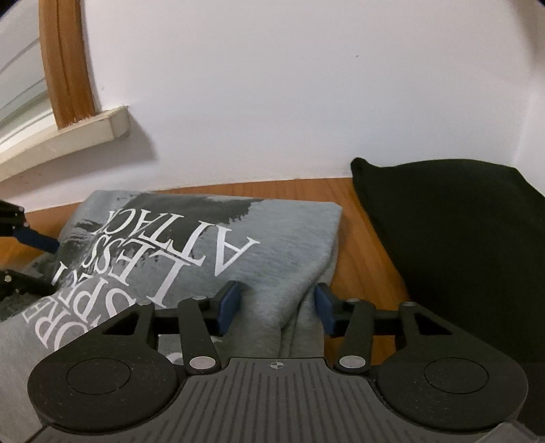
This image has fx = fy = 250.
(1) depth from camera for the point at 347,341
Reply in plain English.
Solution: Looking through the camera, the point at 347,341 is about 2.7 inches away.
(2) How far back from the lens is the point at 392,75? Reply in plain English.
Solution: Measured from the camera, the point at 392,75 is 7.7 inches away.
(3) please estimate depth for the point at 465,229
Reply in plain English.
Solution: The camera is separated from the point at 465,229 by 6.5 inches.
